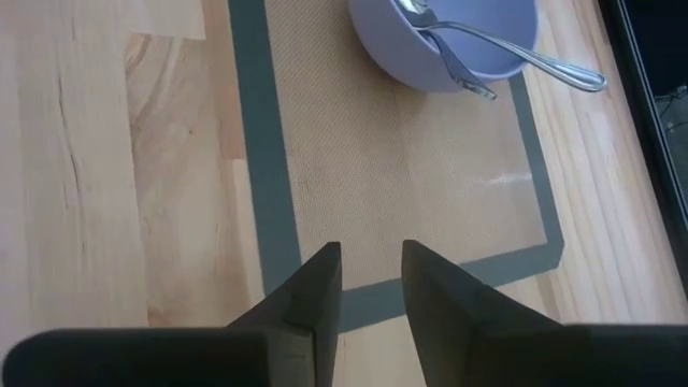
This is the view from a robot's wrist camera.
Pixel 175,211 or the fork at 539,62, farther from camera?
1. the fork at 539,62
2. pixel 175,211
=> 1
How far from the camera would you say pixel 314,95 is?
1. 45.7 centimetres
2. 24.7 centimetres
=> 2
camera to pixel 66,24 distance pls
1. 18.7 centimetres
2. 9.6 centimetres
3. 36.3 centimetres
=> 1
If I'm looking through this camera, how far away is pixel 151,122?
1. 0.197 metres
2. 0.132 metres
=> 1
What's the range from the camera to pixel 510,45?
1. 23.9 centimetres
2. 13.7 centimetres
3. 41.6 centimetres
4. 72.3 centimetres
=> 1
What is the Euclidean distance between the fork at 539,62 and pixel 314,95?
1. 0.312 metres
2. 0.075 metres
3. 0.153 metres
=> 3
